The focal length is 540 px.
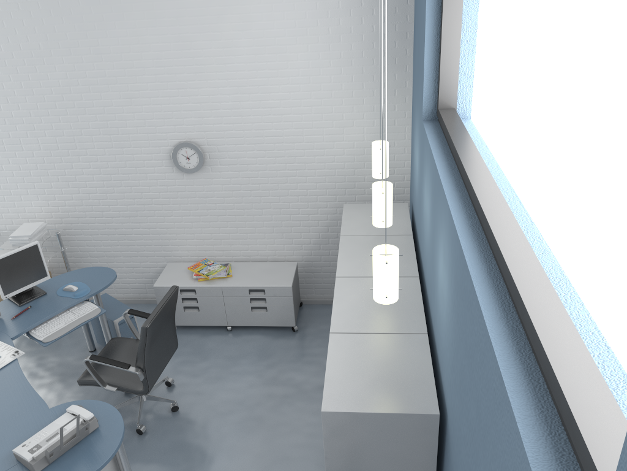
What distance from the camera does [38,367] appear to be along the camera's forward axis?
15.1 feet

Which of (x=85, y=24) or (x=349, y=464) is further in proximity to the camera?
(x=85, y=24)

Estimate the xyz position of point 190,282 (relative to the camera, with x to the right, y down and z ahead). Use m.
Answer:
(-1.08, 0.41, 4.78)

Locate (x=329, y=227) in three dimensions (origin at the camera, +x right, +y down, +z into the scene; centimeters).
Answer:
(14, -7, 486)

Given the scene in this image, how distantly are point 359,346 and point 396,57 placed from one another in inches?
93.8

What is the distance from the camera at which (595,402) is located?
3.71ft

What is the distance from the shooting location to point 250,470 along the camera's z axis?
3.55m

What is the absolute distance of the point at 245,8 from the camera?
4.09 m

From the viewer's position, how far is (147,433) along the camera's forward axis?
389 centimetres

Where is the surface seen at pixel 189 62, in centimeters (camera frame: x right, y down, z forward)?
(-99, -137, 431)

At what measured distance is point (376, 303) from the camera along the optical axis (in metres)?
3.16

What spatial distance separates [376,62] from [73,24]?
7.85 feet

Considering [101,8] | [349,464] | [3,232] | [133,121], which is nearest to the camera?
[349,464]

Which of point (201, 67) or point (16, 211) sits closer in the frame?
point (201, 67)

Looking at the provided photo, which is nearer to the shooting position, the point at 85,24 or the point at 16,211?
the point at 85,24

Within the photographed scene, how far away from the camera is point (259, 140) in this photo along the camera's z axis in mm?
4555

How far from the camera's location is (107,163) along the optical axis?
4780 mm

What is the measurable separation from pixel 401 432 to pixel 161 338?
200 centimetres

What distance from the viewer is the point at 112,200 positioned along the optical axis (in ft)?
16.2

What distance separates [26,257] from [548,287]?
12.4ft

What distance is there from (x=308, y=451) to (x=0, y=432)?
1.86m

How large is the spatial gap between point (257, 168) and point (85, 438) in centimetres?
254

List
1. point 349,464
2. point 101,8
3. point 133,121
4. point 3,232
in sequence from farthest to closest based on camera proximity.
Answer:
1. point 3,232
2. point 133,121
3. point 101,8
4. point 349,464
